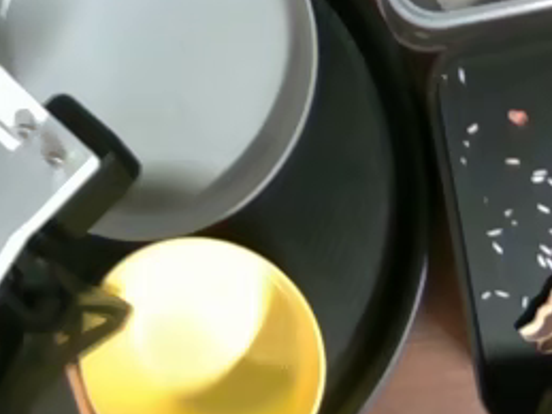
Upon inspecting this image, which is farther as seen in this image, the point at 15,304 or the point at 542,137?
the point at 542,137

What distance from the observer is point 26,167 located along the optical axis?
23.1 centimetres

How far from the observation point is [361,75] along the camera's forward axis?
34.9cm

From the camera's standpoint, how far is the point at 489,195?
352 millimetres

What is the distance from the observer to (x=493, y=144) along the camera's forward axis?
348 mm

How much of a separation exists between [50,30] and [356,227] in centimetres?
19.5

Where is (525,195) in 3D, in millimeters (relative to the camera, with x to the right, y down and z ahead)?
(122, -6, 350)

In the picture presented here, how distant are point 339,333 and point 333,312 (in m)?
0.012

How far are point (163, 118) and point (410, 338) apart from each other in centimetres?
17.3

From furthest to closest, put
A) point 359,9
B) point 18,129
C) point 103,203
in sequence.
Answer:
point 359,9
point 103,203
point 18,129

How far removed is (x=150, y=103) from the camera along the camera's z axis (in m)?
0.363

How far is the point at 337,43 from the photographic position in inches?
13.68

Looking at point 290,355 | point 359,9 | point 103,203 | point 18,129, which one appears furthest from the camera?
point 290,355

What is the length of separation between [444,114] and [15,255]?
0.709ft

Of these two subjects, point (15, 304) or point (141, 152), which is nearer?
point (15, 304)

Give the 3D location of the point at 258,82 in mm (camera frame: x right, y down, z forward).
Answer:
(-9, -65, 355)

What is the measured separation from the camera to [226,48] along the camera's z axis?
0.354 m

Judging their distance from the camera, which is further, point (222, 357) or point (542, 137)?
point (222, 357)

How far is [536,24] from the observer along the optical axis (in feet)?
1.103

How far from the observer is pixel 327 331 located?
371mm

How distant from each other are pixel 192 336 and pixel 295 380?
6.2cm

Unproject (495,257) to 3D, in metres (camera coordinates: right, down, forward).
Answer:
(0.109, 0.025, 0.357)

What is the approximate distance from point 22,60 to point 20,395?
0.641 ft
